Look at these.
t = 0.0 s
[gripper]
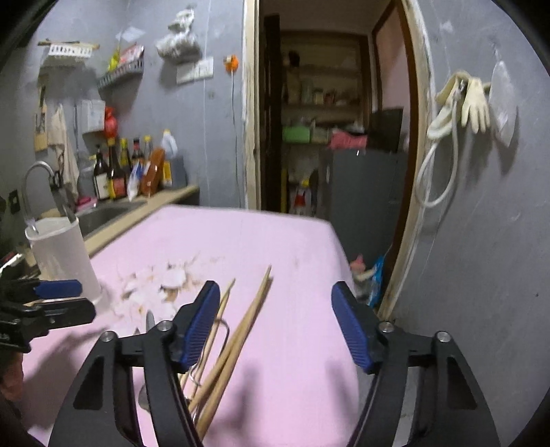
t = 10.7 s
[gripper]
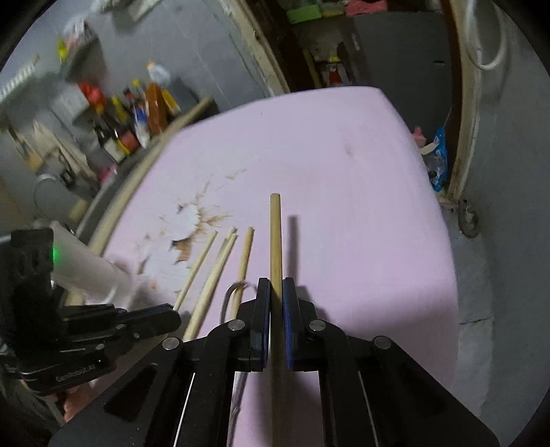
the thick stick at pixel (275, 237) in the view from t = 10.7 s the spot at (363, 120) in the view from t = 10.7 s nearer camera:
the thick stick at pixel (275, 237) in the view from t = 10.7 s
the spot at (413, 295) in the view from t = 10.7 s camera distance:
0.10 m
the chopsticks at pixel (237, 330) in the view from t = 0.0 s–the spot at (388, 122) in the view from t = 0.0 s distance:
1.36 m
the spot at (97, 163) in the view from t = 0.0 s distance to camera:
0.65 m
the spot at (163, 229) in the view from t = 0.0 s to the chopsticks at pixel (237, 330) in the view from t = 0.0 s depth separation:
0.23 m
